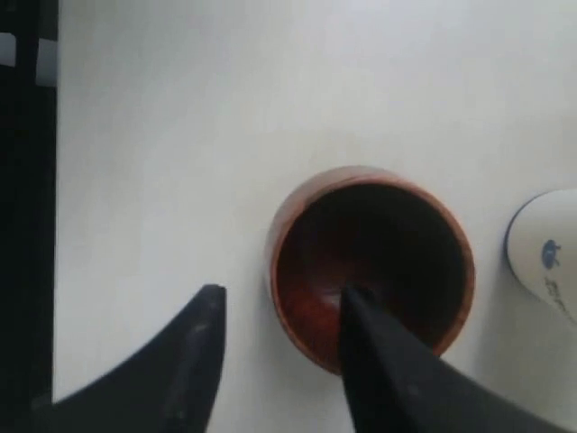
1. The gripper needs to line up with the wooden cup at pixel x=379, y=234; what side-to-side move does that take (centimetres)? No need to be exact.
right 4 centimetres
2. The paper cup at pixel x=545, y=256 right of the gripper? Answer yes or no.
yes
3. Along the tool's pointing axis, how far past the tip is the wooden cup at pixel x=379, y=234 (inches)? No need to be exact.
approximately 3 inches
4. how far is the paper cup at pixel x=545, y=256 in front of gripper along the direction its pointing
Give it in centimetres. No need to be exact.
approximately 5 centimetres
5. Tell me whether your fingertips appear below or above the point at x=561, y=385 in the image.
above
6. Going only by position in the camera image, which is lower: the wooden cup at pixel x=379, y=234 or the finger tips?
the finger tips
